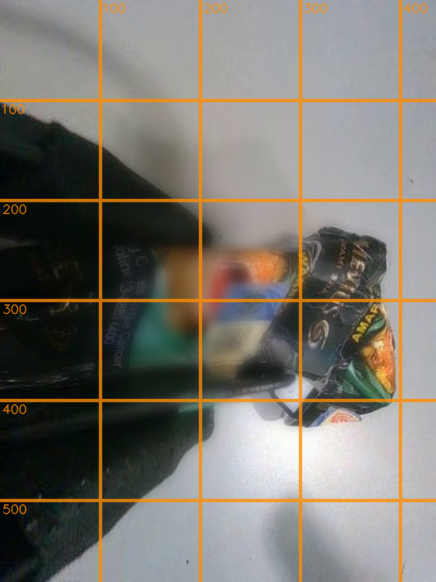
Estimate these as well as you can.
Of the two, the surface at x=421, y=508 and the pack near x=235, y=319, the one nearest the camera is the pack near x=235, y=319.
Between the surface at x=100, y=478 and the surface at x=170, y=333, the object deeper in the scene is the surface at x=170, y=333.
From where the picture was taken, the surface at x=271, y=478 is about one hundred twenty-two millimetres away.
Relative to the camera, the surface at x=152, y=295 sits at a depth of eighty millimetres.
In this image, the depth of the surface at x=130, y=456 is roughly sixty-six millimetres.
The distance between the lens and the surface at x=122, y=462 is sixty-five millimetres.
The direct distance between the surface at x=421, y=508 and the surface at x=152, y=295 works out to one hundred forty-six millimetres.
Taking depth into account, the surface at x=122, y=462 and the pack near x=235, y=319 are forty-four millimetres apart.
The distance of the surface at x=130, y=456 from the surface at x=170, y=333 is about twenty-eight millimetres.
